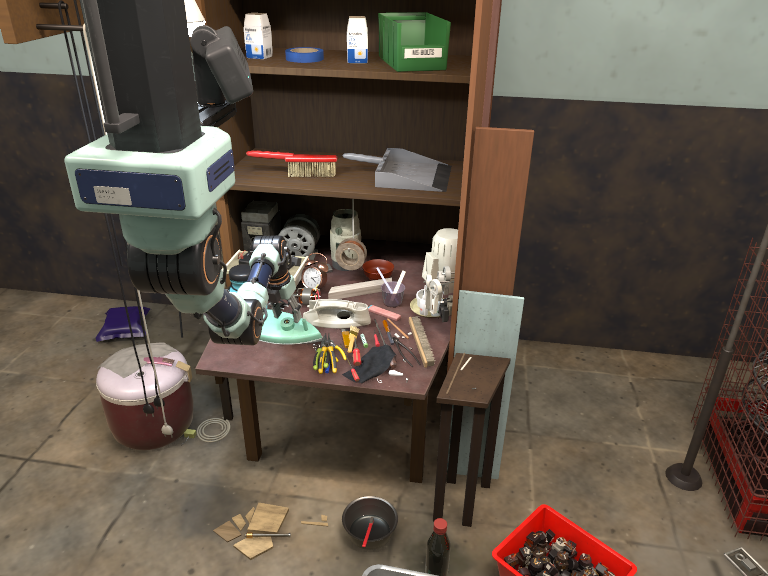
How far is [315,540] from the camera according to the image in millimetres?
1773

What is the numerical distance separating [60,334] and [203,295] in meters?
2.005

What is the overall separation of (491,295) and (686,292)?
117.7 centimetres

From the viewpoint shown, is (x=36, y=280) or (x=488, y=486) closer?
(x=488, y=486)

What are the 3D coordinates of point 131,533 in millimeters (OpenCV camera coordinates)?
(-717, 697, 1785)

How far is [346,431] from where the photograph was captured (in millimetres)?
2159

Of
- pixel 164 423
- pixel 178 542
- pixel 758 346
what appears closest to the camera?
pixel 178 542

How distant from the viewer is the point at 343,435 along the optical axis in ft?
7.028

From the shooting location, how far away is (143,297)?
2872mm

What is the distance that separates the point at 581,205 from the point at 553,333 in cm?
57.3

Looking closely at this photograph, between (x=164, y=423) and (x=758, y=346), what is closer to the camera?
(x=164, y=423)

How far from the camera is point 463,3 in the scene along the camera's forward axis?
1899 mm

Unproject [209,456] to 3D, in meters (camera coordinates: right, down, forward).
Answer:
(-0.568, 0.549, 2.049)

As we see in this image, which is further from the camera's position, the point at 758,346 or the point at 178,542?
the point at 758,346

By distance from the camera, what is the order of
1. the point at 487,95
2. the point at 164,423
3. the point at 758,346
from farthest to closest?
1. the point at 758,346
2. the point at 164,423
3. the point at 487,95

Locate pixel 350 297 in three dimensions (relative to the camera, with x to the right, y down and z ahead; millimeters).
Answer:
(-105, 30, 1963)

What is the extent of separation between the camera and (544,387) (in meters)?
2.382

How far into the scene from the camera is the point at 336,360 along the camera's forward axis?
1666 millimetres

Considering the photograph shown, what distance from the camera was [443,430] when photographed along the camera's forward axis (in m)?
1.658

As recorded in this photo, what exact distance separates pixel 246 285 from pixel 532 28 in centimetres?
134.1

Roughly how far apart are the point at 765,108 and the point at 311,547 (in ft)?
6.544

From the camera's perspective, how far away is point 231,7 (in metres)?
1.925

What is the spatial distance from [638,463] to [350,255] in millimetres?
1159
